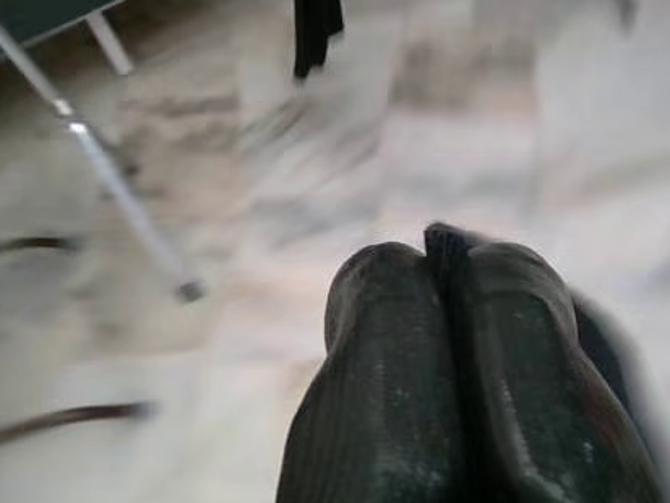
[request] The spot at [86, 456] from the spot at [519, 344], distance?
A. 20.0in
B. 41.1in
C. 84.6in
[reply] B
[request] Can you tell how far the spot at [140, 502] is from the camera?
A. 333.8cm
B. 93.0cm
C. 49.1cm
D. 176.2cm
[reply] B
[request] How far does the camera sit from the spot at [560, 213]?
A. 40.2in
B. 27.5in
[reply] A
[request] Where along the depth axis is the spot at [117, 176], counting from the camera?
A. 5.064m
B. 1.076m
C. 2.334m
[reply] B
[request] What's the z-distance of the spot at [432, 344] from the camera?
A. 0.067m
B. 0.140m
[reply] A
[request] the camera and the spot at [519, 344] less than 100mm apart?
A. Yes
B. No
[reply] A
